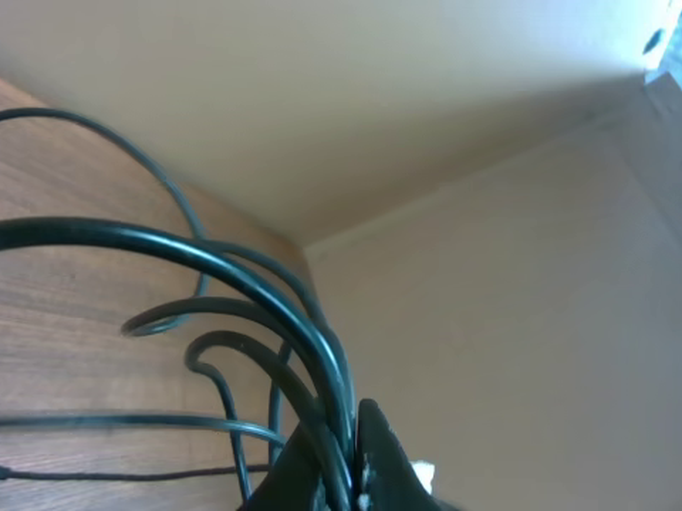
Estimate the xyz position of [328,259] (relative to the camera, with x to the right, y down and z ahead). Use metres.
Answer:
(-0.025, 0.007, 0.981)

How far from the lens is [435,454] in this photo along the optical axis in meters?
0.82

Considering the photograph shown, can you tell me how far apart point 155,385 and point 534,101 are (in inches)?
27.36

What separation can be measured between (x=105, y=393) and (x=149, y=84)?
0.33 meters

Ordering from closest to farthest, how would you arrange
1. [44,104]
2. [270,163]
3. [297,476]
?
[297,476] → [44,104] → [270,163]

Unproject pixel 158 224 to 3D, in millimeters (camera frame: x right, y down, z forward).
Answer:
(-221, -37, 562)

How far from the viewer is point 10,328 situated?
0.34 meters

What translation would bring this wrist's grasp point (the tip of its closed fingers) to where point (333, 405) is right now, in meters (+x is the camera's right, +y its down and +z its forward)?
(-0.002, -0.009, -0.017)

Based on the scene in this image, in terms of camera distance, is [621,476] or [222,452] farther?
[621,476]

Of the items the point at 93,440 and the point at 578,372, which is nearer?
the point at 93,440

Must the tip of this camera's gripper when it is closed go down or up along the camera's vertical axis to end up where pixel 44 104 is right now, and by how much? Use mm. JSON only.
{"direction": "up", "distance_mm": 188}

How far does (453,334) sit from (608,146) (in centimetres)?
44.8

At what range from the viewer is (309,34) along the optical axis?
0.51 m

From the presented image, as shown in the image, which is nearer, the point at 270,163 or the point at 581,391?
the point at 270,163

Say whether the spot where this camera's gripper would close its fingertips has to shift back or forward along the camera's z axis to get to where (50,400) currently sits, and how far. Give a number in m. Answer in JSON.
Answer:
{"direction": "forward", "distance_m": 0.250}

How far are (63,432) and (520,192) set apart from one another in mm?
808

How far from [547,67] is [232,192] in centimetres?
51.5

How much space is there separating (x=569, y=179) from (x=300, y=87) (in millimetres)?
552

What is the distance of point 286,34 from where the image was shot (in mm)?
501

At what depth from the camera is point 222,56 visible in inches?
19.78

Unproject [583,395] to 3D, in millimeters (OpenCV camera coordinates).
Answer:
(410, 236, 766)

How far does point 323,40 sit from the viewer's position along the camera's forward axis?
521mm

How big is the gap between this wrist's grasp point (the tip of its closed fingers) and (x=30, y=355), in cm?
34.5

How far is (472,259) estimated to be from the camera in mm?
883

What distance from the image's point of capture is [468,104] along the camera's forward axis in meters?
0.70

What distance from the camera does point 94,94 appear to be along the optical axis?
49.5 centimetres

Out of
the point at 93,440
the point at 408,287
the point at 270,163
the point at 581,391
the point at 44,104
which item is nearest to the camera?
the point at 93,440
